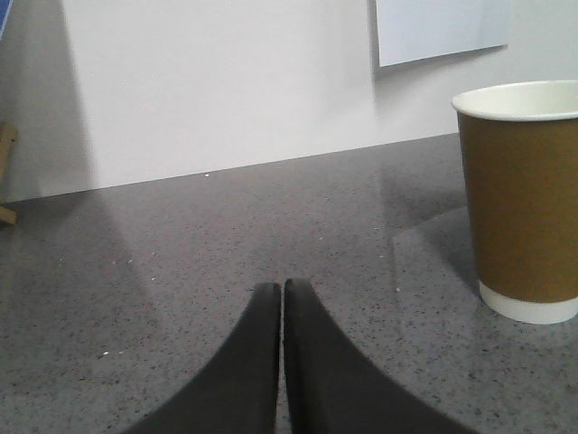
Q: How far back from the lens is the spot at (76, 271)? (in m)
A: It's roughly 0.39 meters from the lens.
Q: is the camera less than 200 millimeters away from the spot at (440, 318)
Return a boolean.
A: false
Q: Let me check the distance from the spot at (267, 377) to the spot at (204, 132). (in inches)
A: Best guess: 23 inches.
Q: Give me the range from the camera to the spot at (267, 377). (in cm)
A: It's about 7 centimeters away.
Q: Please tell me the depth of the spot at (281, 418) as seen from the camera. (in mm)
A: It's roughly 212 millimeters from the lens.
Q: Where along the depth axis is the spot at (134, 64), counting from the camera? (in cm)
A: 61 centimeters from the camera.
